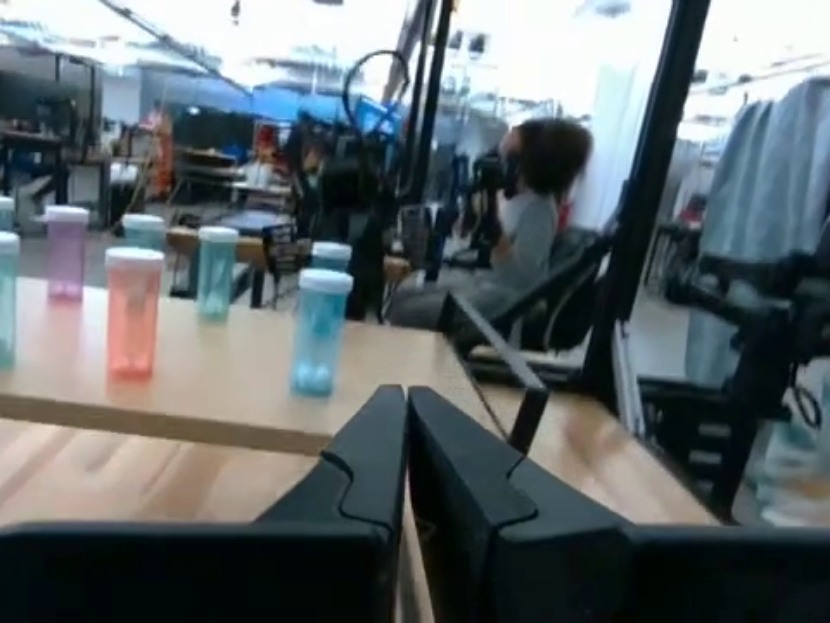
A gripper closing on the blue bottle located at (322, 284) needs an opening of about 2.3 cm.
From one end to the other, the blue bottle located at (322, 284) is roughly 6.4 cm.
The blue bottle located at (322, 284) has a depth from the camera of 27.8 cm.
